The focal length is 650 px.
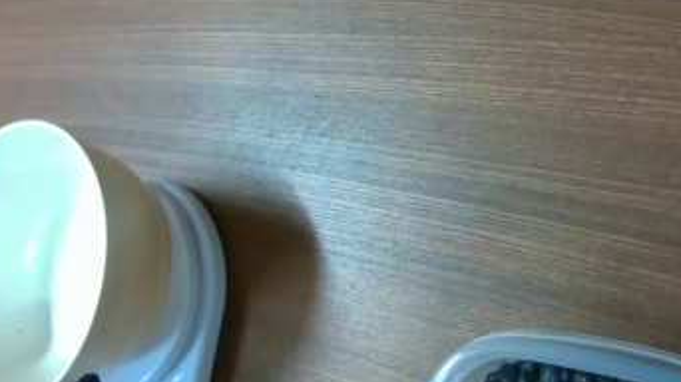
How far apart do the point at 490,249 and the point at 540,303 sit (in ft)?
0.127

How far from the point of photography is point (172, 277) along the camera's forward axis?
1.318 feet

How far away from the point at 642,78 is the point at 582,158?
5.0 cm

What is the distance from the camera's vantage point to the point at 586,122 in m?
0.321

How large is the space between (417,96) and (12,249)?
0.286 meters

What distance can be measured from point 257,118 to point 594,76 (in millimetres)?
222

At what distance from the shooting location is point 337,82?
411mm

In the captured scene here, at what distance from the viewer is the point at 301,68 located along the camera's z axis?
0.429 metres

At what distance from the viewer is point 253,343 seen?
0.416 m

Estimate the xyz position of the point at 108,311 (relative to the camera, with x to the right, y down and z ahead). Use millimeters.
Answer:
(-119, 62, 352)

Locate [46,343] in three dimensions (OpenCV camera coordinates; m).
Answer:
(-0.191, 0.100, 0.451)

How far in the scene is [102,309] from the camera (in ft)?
1.145

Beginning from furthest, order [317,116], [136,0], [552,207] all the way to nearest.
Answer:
[136,0] > [317,116] > [552,207]

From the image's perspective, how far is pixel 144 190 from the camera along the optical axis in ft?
1.338

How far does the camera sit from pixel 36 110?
0.576 metres

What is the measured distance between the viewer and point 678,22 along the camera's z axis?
0.993 ft

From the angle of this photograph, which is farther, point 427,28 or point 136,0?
point 136,0

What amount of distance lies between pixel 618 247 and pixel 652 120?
6.6 cm

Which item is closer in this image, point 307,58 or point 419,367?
point 419,367

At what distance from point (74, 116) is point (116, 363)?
0.245m

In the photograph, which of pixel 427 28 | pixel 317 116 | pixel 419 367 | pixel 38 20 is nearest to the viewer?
pixel 419 367

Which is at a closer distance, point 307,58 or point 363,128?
point 363,128

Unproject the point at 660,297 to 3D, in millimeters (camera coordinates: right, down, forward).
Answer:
(152, 51, 290)
